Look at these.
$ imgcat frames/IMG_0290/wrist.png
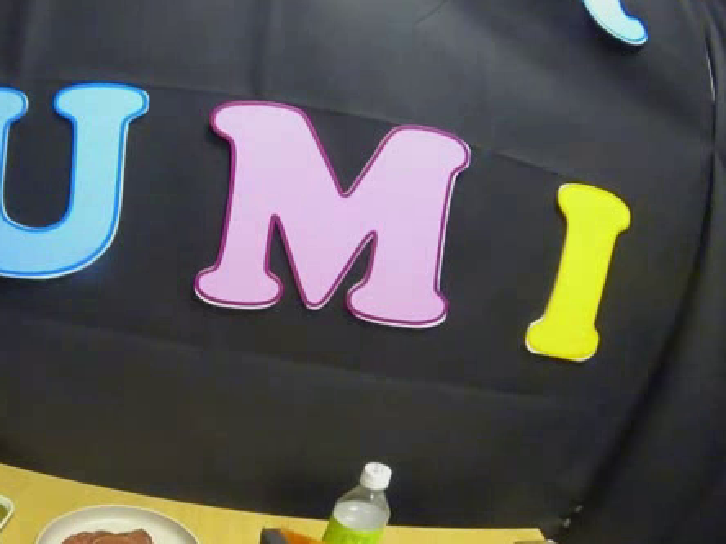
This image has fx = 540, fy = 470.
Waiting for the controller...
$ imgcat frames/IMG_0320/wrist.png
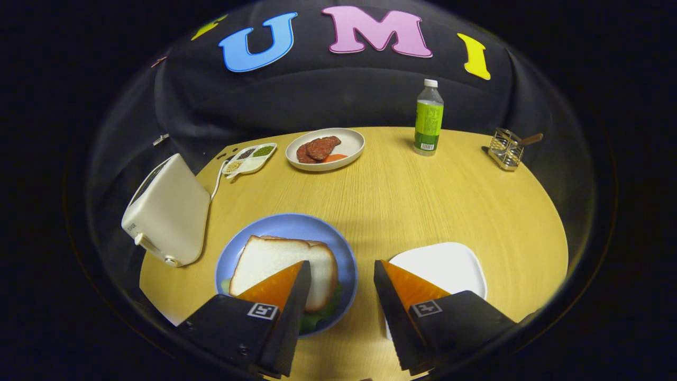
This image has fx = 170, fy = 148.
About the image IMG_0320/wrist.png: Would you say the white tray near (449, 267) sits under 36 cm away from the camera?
Yes
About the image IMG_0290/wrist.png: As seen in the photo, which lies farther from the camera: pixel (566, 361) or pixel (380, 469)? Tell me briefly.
Pixel (566, 361) is more distant.
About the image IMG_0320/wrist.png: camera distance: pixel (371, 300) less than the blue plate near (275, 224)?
Yes
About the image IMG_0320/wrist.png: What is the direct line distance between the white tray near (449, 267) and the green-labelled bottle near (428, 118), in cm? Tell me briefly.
Approximately 33.3 cm.
